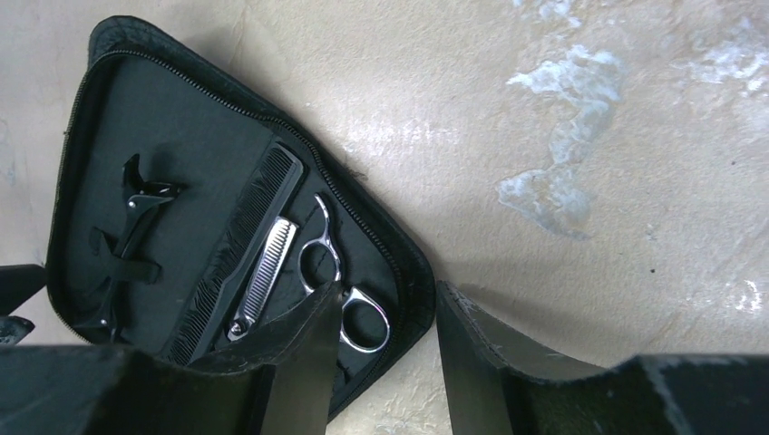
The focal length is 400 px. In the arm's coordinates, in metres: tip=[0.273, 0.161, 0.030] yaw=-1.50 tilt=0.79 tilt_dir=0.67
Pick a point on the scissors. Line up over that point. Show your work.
Scissors: at (356, 296)
Spot straight below the gripper: (400, 284)
Offset right in the picture ≈ -0.020 m
Offset up in the picture ≈ -0.008 m
Picture right, in the arm's axes = (cos(yaw), sin(yaw)) = (cos(-1.50), sin(-1.50)) = (0.071, -0.997)
Picture up, in the arm's axes = (-sin(yaw), cos(yaw)) = (0.997, 0.071)
Move = offset right × picture right + offset up × picture up = -0.020 × (0.071, -0.997) + (-0.008) × (0.997, 0.071) = (-0.009, 0.019) m
New position = tip + move = (0.273, 0.161) + (-0.009, 0.019) = (0.264, 0.180) m
Distance to move = √((-0.009)² + 0.019²) = 0.021 m
Lined up to begin with (within 0.02 m)? 0.021 ≥ 0.02, so no
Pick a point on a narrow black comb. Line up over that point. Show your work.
Narrow black comb: at (267, 190)
Spot straight below the gripper: (400, 284)
Offset right in the picture ≈ -0.068 m
Offset up in the picture ≈ 0.035 m
Picture right, in the arm's axes = (cos(yaw), sin(yaw)) = (cos(-1.50), sin(-1.50)) = (0.071, -0.997)
Picture up, in the arm's axes = (-sin(yaw), cos(yaw)) = (0.997, 0.071)
Move = offset right × picture right + offset up × picture up = -0.068 × (0.071, -0.997) + 0.035 × (0.997, 0.071) = (0.030, 0.070) m
New position = tip + move = (0.273, 0.161) + (0.030, 0.070) = (0.303, 0.231) m
Distance to move = √(0.030² + 0.070²) = 0.076 m
Lined up to begin with (within 0.02 m)? 0.076 ≥ 0.02, so no
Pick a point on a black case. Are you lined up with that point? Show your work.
Black case: at (161, 108)
Spot straight below the gripper: (400, 284)
Offset right in the picture ≈ -0.127 m
Offset up in the picture ≈ 0.074 m
Picture right, in the arm's axes = (cos(yaw), sin(yaw)) = (cos(-1.50), sin(-1.50)) = (0.071, -0.997)
Picture up, in the arm's axes = (-sin(yaw), cos(yaw)) = (0.997, 0.071)
Move = offset right × picture right + offset up × picture up = -0.127 × (0.071, -0.997) + 0.074 × (0.997, 0.071) = (0.065, 0.132) m
New position = tip + move = (0.273, 0.161) + (0.065, 0.132) = (0.338, 0.293) m
Distance to move = √(0.065² + 0.132²) = 0.147 m
Lined up (within 0.02 m)? 0.147 ≥ 0.02, so no
